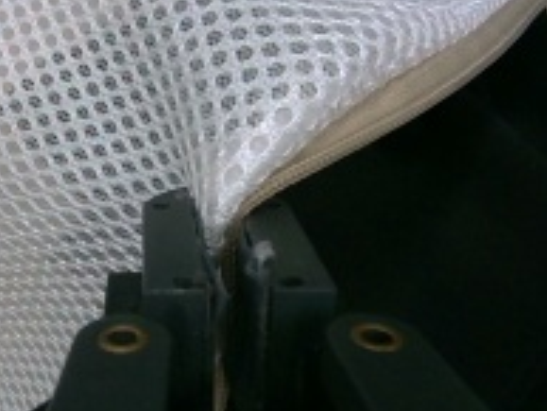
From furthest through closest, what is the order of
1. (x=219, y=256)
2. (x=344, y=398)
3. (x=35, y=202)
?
1. (x=35, y=202)
2. (x=219, y=256)
3. (x=344, y=398)

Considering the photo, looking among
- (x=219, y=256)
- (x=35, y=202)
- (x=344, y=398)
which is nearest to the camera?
(x=344, y=398)

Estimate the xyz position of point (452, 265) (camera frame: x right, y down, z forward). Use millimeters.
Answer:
(56, 19, 213)

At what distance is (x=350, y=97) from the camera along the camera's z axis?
0.113 meters

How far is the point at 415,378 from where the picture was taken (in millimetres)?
68

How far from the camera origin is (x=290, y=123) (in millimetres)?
107

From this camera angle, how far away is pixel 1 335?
15.8 cm

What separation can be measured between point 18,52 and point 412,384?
5.09 inches

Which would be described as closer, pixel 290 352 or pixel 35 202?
pixel 290 352

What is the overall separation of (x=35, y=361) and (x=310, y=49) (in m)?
0.106

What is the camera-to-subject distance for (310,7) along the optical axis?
4.93 inches

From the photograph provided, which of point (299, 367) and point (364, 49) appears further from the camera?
point (364, 49)

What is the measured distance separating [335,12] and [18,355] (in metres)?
0.117

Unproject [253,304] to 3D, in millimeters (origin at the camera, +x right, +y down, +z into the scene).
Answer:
(-3, 14, 90)

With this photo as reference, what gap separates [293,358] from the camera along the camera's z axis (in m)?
0.083

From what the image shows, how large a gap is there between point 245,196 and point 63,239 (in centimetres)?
6.4

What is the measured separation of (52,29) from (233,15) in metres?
0.054

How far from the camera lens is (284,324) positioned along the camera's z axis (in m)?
0.082

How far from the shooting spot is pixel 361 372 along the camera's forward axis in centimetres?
6.9

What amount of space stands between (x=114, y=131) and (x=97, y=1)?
3.2 cm

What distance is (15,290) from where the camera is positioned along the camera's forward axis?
15.6 cm

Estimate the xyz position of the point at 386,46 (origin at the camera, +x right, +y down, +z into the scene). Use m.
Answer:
(0.021, -0.030, 0.120)
